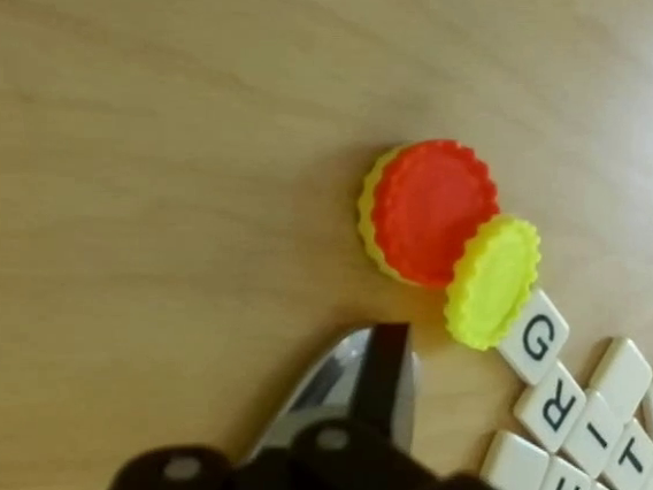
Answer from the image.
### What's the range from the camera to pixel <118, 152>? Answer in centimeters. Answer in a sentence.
Pixel <118, 152> is at a depth of 15.4 centimeters.

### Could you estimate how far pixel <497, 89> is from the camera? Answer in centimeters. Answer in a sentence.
The scene depth at pixel <497, 89> is 19.9 centimeters.

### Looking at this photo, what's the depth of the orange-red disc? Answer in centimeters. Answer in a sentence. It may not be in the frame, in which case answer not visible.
Looking through the camera, the orange-red disc is about 17.7 centimeters away.

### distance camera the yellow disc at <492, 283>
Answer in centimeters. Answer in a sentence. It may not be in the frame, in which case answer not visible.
The yellow disc at <492, 283> is at a depth of 18.2 centimeters.

